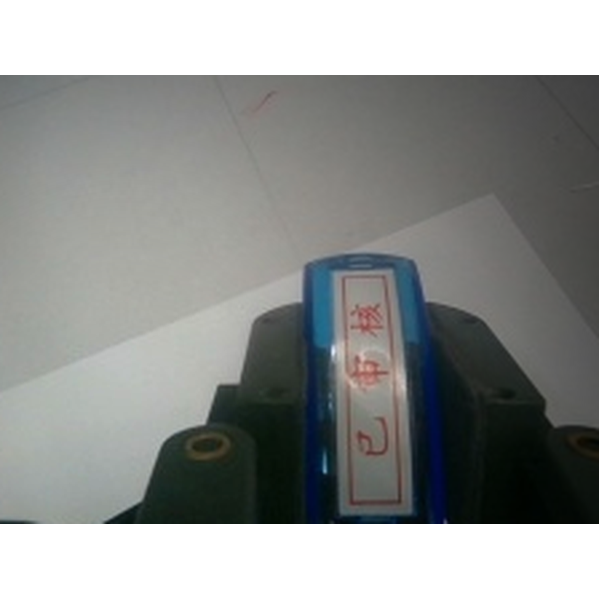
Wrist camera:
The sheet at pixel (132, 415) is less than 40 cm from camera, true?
Yes

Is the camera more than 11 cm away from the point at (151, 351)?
Yes

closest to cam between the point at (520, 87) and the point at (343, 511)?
The point at (343, 511).

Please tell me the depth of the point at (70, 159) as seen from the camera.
The point at (70, 159) sits about 18.8 cm away.

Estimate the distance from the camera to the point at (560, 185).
That's 16.1 cm.

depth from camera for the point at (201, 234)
Maybe 16.8 cm.

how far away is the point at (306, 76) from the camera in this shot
The camera is 19.3 cm from the point at (306, 76).

